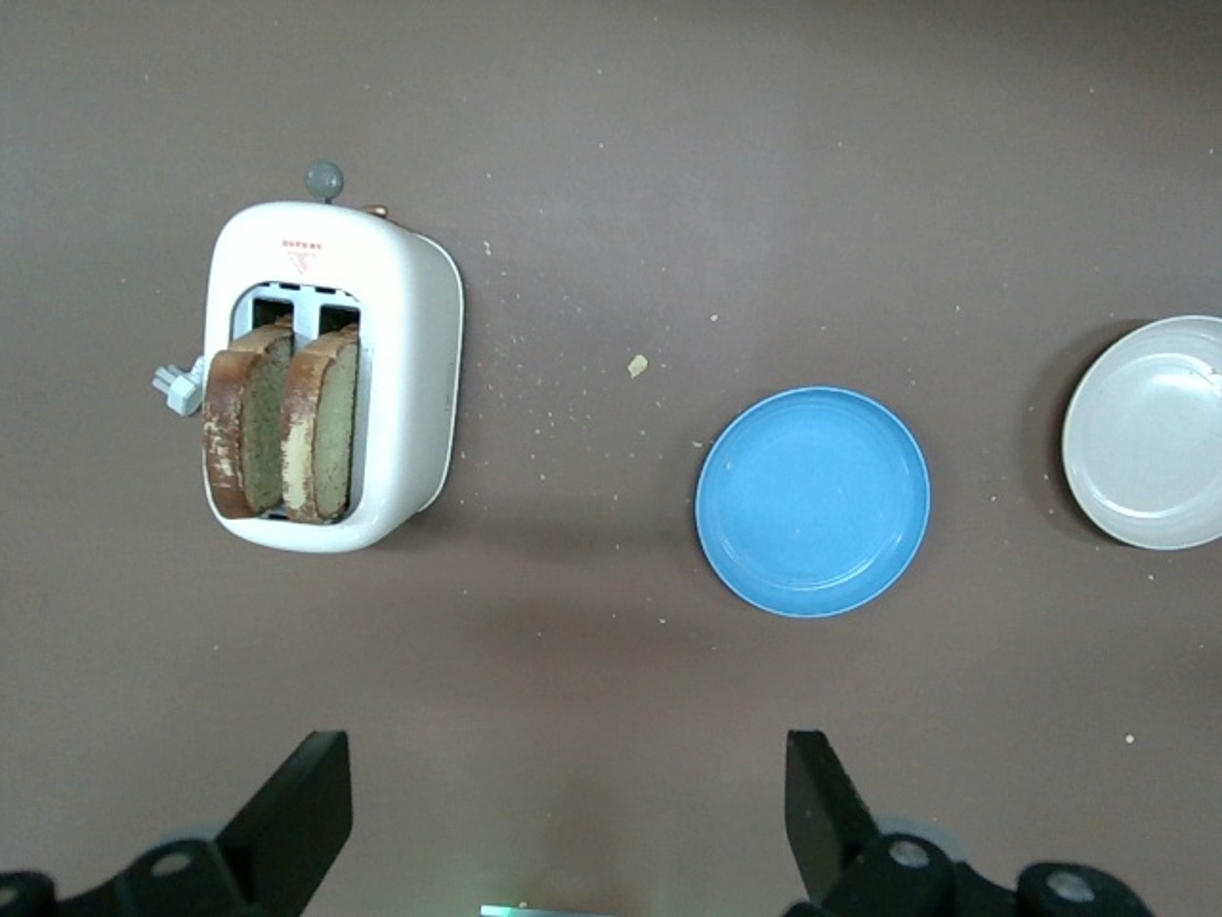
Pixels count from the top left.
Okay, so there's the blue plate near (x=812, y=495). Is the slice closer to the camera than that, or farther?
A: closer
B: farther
A
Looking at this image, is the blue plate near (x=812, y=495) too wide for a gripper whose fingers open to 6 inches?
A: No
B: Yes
B
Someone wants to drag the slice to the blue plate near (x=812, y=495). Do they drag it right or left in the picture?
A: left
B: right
B
